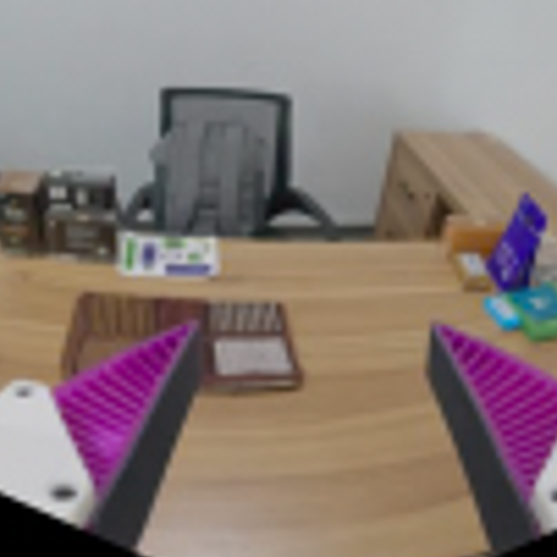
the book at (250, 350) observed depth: 752mm.
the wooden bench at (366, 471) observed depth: 610mm.
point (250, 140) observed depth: 1360mm.
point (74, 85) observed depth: 1757mm.
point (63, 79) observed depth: 1735mm.
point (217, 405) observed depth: 678mm.
